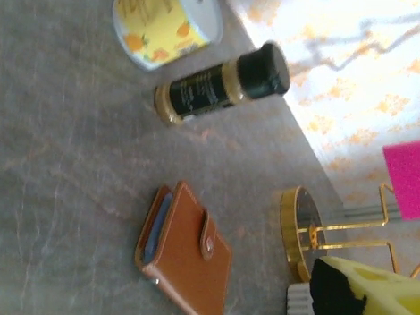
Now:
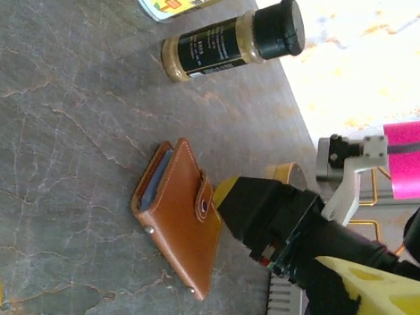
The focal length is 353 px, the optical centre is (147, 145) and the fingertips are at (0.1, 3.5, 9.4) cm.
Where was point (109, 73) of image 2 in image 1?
[104, 129]
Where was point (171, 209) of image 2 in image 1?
[174, 255]
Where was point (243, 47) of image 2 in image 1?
[231, 92]
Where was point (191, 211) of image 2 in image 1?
[196, 251]
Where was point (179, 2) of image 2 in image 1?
[167, 52]
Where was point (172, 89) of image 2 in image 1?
[167, 133]
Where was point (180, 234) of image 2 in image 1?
[186, 275]
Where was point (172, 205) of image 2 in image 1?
[174, 251]
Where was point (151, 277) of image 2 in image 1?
out of view
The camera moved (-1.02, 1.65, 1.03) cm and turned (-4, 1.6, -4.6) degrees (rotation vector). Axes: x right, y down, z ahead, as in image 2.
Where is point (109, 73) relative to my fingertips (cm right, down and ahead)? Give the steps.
In image 1: (104, 129)
Lens distortion: small
With the camera's turn undone = (104, 129) rotated by (4, -1.6, 4.6) degrees = (96, 100)
Disparity in y = 100 − 73 = 27 px
Pixels from centre = 100 − 145 = -45 px
Depth = (focal length × move down − pixels from centre × move ahead) ÷ disparity = (353 × 1.65 − (-45) × 1.03) ÷ 27 = (582.45 − (-46.35)) ÷ 27 = 628.8 ÷ 27 = 23.3 cm
Right of the camera = (x − centre x) × depth ÷ focal length = (109 − 147) × 23.3 ÷ 353 = -2.5 cm
Down from the camera = (y − centre y) × depth ÷ focal length = (73 − 145) × 23.3 ÷ 353 = -4.8 cm
From the fingertips = (right, down, depth) − fingertips = (-2.5, -4.8, 23.3) − (0.1, 3.5, 9.4) = (-2.6, -8.3, 13.9) cm
Is that point where the fingertips would close? no
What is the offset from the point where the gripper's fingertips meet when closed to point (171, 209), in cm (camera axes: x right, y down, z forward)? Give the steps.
In image 1: (174, 255)
Lens distortion: small
With the camera's turn undone = (174, 255) rotated by (4, -1.6, 4.6) degrees = (156, 230)
Disparity in y = 230 − 209 = 21 px
Pixels from centre = 230 − 145 = 85 px
Depth = (focal length × move down − pixels from centre × move ahead) ÷ disparity = (353 × 1.65 − 85 × 1.03) ÷ 21 = (582.45 − 87.55) ÷ 21 = 494.9 ÷ 21 = 23.6 cm
Right of the camera = (x − centre x) × depth ÷ focal length = (171 − 147) × 23.6 ÷ 353 = 1.6 cm
Down from the camera = (y − centre y) × depth ÷ focal length = (209 − 145) × 23.6 ÷ 353 = 4.3 cm
From the fingertips = (right, down, depth) − fingertips = (1.6, 4.3, 23.6) − (0.1, 3.5, 9.4) = (1.5, 0.8, 14.2) cm
Is that point where the fingertips would close? no
